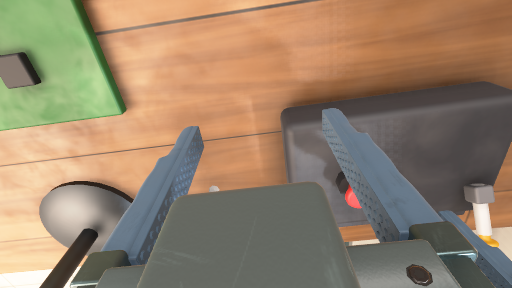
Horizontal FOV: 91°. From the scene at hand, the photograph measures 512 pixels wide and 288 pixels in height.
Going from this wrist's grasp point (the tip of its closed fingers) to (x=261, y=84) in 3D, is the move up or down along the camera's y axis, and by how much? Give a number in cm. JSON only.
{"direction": "up", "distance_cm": 5.3}

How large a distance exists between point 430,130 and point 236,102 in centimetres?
19.2

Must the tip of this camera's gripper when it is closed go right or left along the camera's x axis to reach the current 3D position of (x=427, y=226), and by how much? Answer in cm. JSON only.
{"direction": "right", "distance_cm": 4.6}

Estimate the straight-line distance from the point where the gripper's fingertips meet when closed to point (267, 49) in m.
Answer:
0.117

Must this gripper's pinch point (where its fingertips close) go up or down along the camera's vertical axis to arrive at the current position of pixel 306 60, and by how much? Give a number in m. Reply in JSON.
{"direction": "up", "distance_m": 0.075}

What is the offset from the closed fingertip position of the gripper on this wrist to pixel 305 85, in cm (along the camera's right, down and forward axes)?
(4.9, -5.2, 9.9)

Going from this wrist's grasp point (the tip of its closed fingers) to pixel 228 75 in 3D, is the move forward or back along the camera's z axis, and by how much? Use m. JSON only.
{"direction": "forward", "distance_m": 0.094}

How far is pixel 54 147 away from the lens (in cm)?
30.5

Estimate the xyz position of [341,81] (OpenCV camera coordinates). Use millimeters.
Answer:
(91, -66, 266)

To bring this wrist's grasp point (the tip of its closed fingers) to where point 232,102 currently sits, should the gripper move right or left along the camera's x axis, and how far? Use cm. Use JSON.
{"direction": "left", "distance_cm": 2.9}

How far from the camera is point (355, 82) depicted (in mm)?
266

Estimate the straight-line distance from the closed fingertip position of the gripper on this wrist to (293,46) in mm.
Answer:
123

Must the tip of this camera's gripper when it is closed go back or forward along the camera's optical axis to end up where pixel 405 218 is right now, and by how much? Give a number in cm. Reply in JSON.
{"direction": "back", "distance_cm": 9.1}

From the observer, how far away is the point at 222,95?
0.273 meters

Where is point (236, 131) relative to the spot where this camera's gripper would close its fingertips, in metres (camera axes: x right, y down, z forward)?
(-0.026, -0.005, 0.126)

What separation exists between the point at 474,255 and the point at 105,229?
39.7cm

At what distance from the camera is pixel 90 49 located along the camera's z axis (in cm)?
23.7

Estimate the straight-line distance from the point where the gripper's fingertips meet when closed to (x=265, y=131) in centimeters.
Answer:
12.7

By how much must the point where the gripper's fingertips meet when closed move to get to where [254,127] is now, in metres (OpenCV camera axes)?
(-0.005, -0.009, 0.124)

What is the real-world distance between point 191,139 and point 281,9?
160mm
